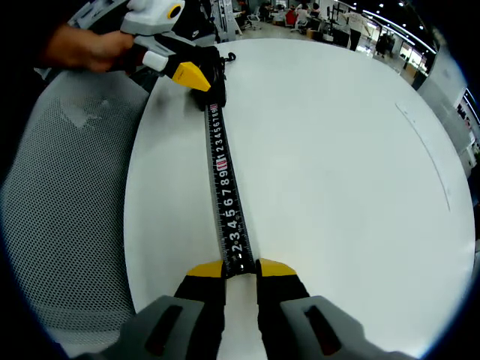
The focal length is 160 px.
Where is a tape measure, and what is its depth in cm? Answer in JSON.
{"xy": [238, 262], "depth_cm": 10.7}
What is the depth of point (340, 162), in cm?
16.1
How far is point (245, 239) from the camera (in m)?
0.116
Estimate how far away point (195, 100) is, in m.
0.225
